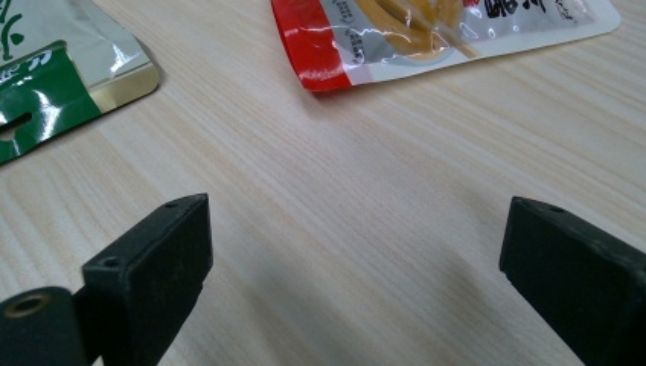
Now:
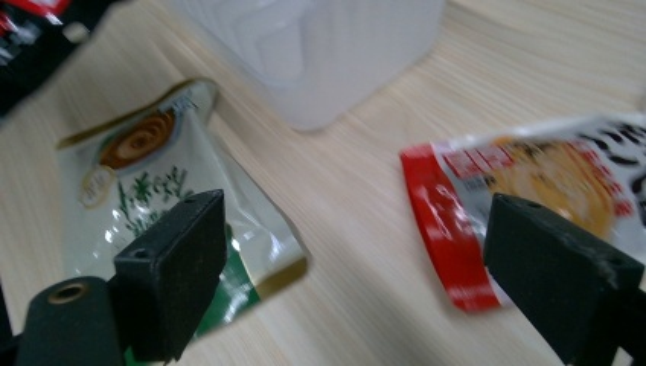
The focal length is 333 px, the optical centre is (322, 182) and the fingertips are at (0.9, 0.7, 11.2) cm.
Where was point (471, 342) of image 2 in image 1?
[326, 128]
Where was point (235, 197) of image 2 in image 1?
[71, 12]
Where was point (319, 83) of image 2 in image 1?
out of view
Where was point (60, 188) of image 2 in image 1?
out of view
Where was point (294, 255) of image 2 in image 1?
[142, 67]
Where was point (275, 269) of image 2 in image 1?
[116, 78]
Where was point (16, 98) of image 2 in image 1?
out of view
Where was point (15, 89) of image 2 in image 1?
out of view
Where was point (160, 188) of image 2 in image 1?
out of view
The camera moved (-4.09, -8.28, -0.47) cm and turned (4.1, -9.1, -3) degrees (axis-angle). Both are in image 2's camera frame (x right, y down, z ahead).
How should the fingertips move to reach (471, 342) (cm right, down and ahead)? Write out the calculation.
Same point in image 1: (326, 128)
Lens distortion: small
Without the rotation = (326, 128) rotated by (-4.1, 9.1, 3) degrees = (381, 153)
Disparity in y = 153 - 342 = -189 px
Pixels from centre = 153 - 182 = -29 px
Depth = (focal length * move down - pixels from centre * move ahead) / disparity = (333 * (-8.28) - (-29) * (-0.47)) / (-189) = (-2757.24 - 13.63) / (-189) = -2770.87 / (-189) = 14.7 cm
Right of the camera = (x - centre x) * depth / focal length = (471 - 322) * 14.7 / 333 = 6.6 cm
Down from the camera = (y - centre y) * depth / focal length = (342 - 182) * 14.7 / 333 = 7.1 cm
From the fingertips = (right, down, depth) - fingertips = (6.6, 7.1, 14.7) - (0.9, 0.7, 11.2) = (5.7, 6.4, 3.5) cm
Would the fingertips close on that exact spot? no
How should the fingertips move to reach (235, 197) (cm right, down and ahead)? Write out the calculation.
Same point in image 1: (71, 12)
Lens distortion: small
Without the rotation = (71, 12) rotated by (-4.1, 9.1, 3) degrees = (159, 45)
Disparity in y = 45 - 197 = -152 px
Pixels from centre = 45 - 182 = -137 px
Depth = (focal length * move down - pixels from centre * move ahead) / disparity = (333 * (-8.28) - (-137) * (-0.47)) / (-152) = (-2757.24 - 64.39) / (-152) = -2821.63 / (-152) = 18.6 cm
Right of the camera = (x - centre x) * depth / focal length = (235 - 322) * 18.6 / 333 = -4.9 cm
Down from the camera = (y - centre y) * depth / focal length = (197 - 182) * 18.6 / 333 = 0.8 cm
From the fingertips = (right, down, depth) - fingertips = (-4.9, 0.8, 18.6) - (0.9, 0.7, 11.2) = (-5.8, 0.1, 7.4) cm
Would the fingertips close on that exact spot? no
